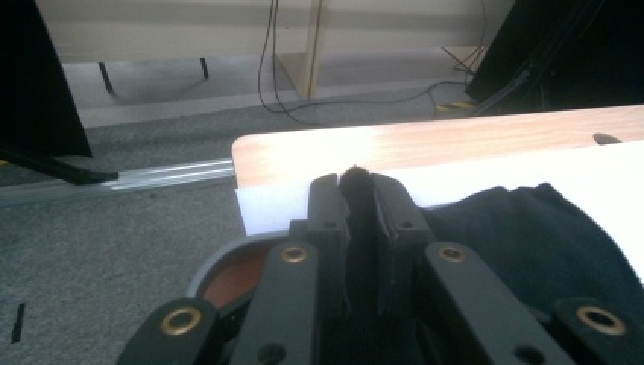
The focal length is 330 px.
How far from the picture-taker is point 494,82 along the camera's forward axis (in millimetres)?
1513

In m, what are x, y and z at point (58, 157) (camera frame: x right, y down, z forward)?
(-0.826, -0.078, 1.022)

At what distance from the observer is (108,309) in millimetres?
832

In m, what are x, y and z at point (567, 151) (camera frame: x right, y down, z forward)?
(0.319, -0.040, 0.427)

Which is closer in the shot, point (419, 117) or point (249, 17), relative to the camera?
point (249, 17)

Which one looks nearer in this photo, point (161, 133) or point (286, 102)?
point (161, 133)

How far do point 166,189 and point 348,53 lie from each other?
1.381 meters

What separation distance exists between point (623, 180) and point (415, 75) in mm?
1666

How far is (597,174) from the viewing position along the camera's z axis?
40.4cm

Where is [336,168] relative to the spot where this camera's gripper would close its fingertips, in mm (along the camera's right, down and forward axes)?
(6, -23, 258)

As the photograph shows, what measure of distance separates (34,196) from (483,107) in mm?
1780

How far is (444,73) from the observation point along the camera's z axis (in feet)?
6.586

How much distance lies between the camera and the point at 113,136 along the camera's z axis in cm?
124.7

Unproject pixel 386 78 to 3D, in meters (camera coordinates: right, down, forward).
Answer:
(0.360, -0.586, 1.859)

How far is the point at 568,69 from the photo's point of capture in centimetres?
135.2

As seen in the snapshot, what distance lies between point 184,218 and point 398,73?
1.445 m

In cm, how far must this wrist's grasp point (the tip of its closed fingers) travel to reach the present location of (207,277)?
8.3

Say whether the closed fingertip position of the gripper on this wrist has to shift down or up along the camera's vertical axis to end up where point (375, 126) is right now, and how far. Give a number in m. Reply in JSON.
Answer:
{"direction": "up", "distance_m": 0.080}

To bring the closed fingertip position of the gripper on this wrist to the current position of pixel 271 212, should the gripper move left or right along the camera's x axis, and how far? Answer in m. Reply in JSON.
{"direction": "left", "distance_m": 0.055}

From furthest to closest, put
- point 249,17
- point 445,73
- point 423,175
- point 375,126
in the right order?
point 445,73 → point 249,17 → point 375,126 → point 423,175

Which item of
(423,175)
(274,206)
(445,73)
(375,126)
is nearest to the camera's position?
(274,206)

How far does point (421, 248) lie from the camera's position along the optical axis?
0.078 m

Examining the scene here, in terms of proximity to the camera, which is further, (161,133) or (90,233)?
(161,133)

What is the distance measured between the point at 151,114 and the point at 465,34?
1.538 m

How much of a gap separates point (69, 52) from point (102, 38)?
0.380ft

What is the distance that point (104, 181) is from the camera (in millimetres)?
1070

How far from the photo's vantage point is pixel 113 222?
1000 millimetres
